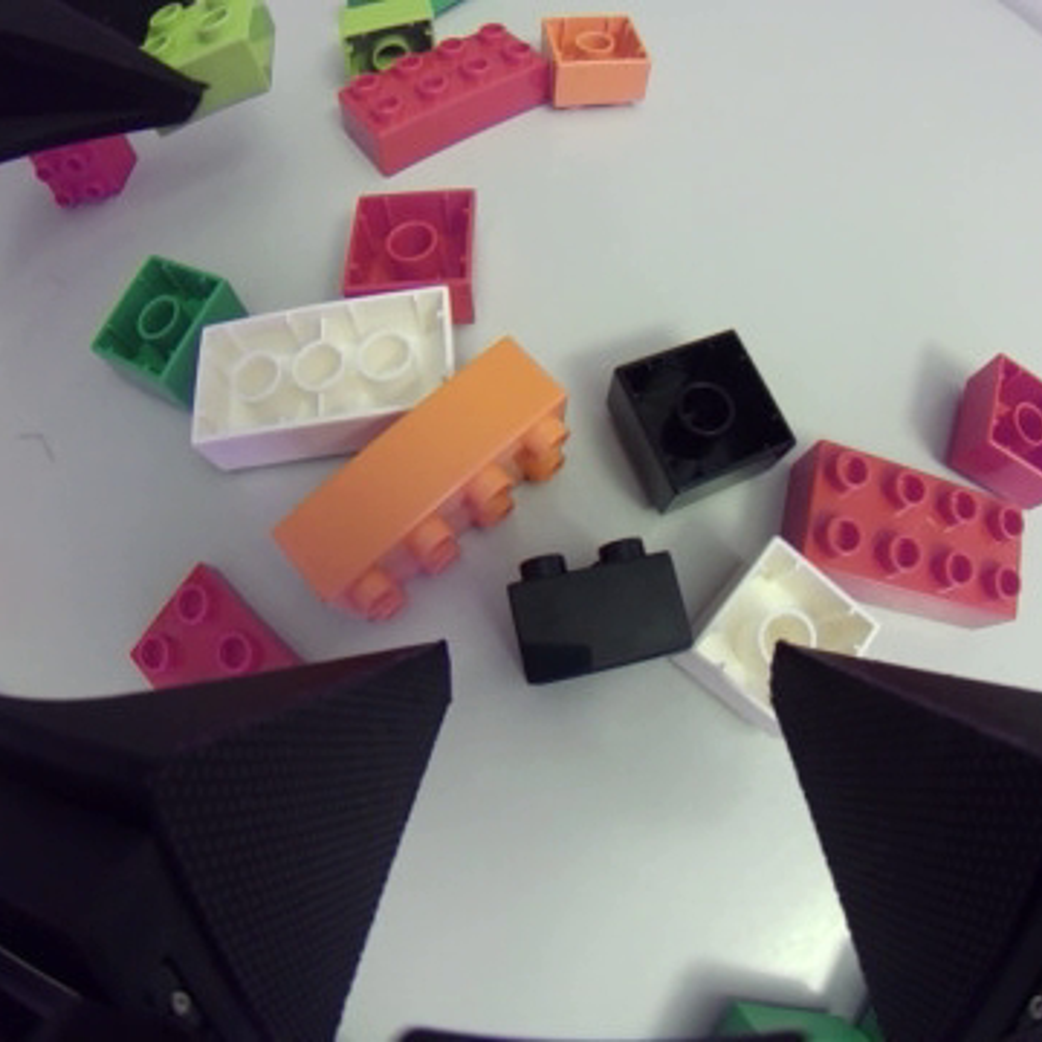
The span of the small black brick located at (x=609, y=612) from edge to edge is 2 centimeters.
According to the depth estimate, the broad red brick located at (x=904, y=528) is 15 centimeters from the camera.
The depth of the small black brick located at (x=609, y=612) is 12 centimeters.
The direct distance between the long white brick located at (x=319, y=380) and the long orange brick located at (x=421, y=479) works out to 4 centimeters.
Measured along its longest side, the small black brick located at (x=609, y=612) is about 3 centimeters.
